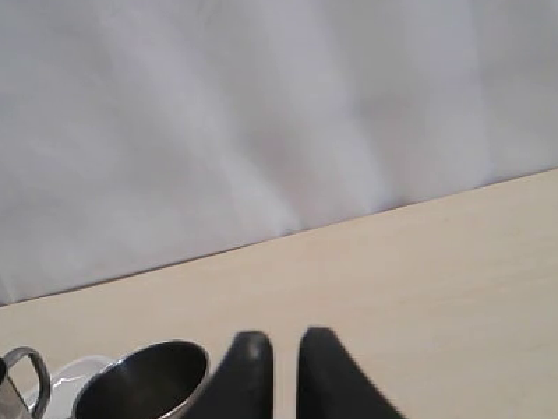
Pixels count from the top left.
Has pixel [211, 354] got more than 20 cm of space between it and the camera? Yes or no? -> yes
